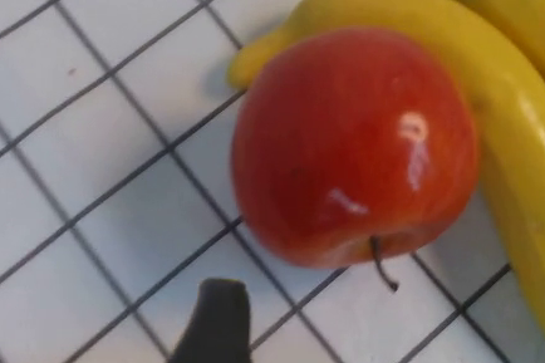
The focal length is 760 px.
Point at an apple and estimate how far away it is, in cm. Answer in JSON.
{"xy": [354, 146], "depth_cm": 22.0}
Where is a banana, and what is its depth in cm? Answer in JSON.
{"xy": [539, 181], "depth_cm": 25.7}
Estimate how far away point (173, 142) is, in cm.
30.3
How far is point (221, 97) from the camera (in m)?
0.307
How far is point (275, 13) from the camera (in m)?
0.314
